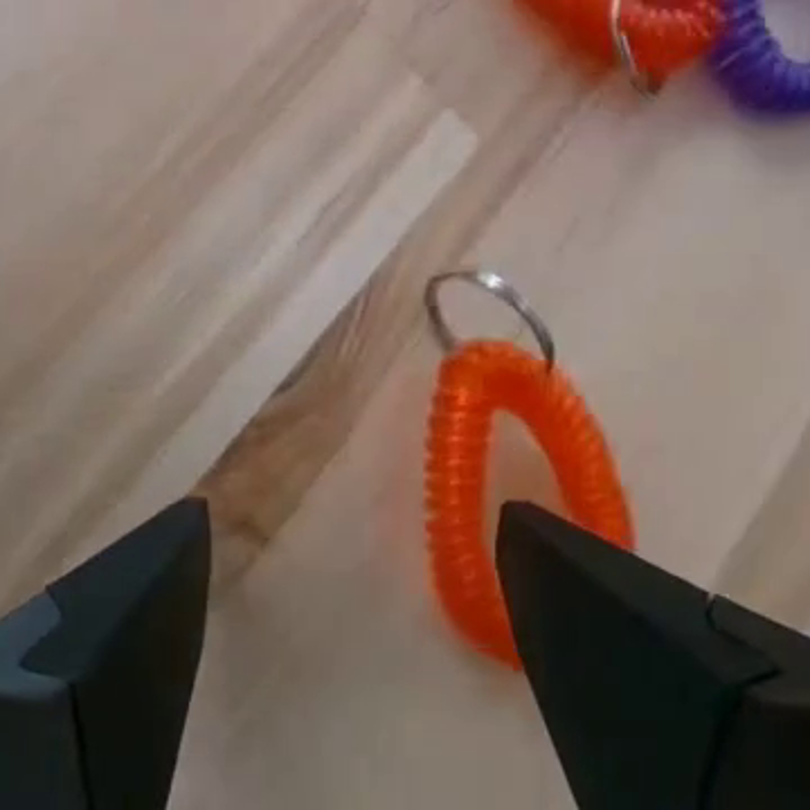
**Check which is nearer my gripper tips — the purple spring keychain at 779,86 or the orange keychain at 493,379.**
From the fingertips, the nearer of the purple spring keychain at 779,86 and the orange keychain at 493,379 is the orange keychain.

